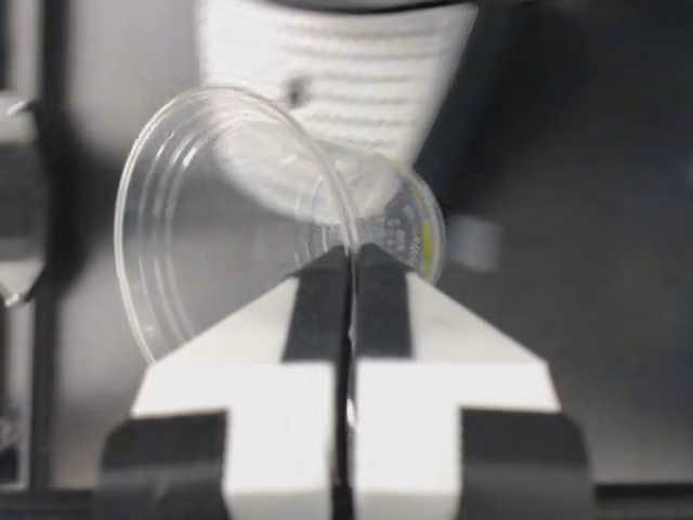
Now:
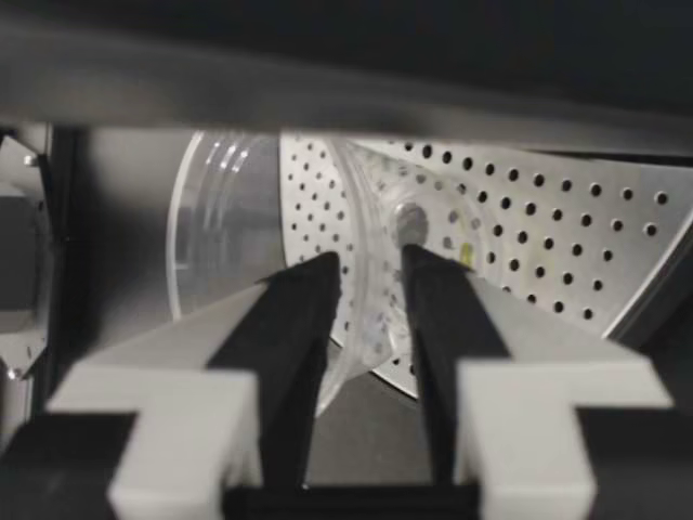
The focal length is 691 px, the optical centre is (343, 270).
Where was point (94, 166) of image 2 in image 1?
[78, 106]
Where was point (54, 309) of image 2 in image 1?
[48, 235]
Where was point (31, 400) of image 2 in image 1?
[32, 323]
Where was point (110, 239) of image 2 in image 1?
[93, 167]
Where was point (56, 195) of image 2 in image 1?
[46, 135]
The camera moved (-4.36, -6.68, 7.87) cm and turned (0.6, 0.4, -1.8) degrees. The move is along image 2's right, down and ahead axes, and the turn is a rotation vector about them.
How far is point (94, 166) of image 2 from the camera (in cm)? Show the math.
Same point in image 1: (78, 106)
Lens distortion: small
Without the rotation = (78, 106) rotated by (-0.6, -0.4, 1.8) degrees = (78, 105)
Parallax in y = 105 - 166 = -61 px
Pixels from centre = 105 - 270 = -165 px
Depth = (focal length * move down - pixels from centre * move ahead) / parallax = (691 * (-6.68) - (-165) * 7.87) / (-61) = (-4615.88 - (-1298.55)) / (-61) = -3317.33 / (-61) = 54.4 cm
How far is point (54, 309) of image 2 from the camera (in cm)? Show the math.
Same point in image 1: (48, 235)
Lens distortion: small
Without the rotation = (48, 235) rotated by (-0.6, -0.4, 1.8) degrees = (44, 233)
Parallax in y = 233 - 309 = -76 px
Pixels from centre = 233 - 270 = -37 px
Depth = (focal length * move down - pixels from centre * move ahead) / parallax = (691 * (-6.68) - (-37) * 7.87) / (-76) = (-4615.88 - (-291.19)) / (-76) = -4324.69 / (-76) = 56.9 cm
